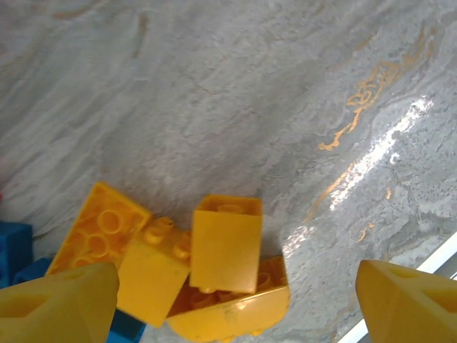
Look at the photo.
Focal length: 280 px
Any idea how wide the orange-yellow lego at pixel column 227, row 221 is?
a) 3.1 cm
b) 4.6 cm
a

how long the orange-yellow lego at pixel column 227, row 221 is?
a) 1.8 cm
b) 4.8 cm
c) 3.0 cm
b

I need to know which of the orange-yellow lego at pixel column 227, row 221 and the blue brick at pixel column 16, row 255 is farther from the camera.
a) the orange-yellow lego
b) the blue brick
b

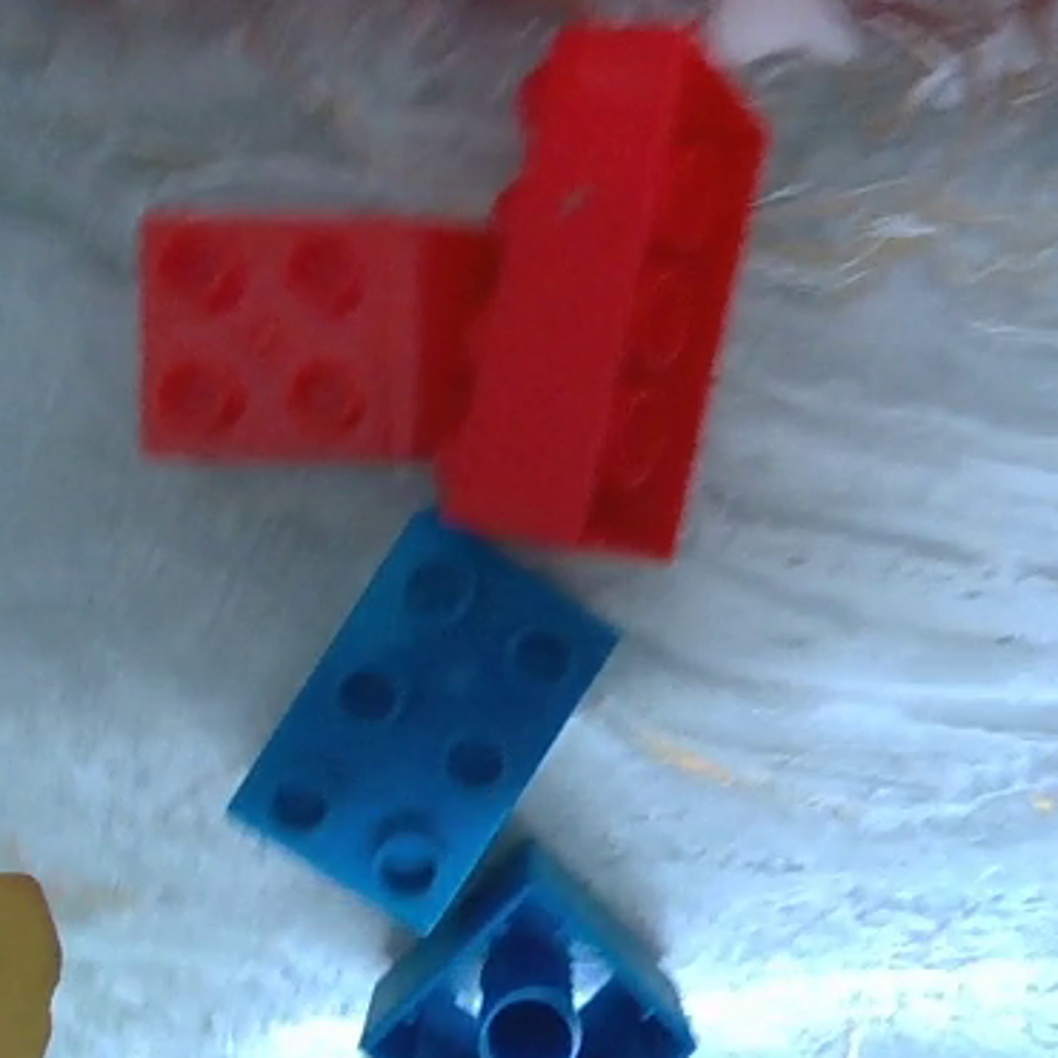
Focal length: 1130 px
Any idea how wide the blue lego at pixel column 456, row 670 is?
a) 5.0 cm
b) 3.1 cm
b

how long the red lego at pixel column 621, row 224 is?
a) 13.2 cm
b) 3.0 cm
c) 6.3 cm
c

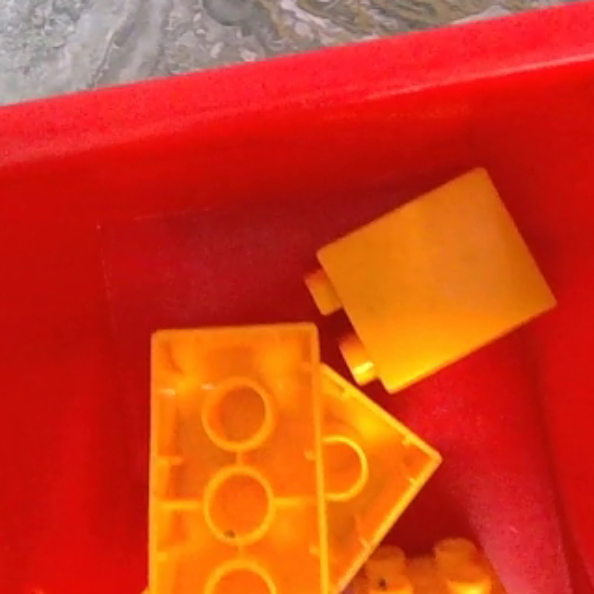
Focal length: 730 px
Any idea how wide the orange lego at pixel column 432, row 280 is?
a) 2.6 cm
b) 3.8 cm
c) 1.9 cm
b

